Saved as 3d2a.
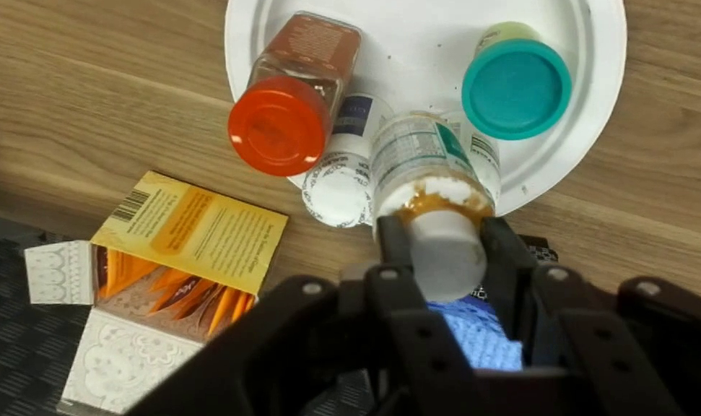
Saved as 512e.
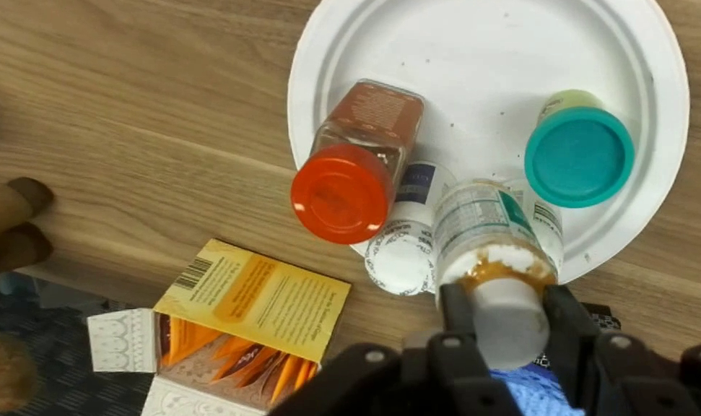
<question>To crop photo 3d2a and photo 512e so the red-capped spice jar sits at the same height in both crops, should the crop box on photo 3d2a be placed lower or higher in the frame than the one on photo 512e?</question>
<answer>Higher</answer>
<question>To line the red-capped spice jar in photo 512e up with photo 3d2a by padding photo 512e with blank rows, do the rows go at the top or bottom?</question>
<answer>Bottom</answer>
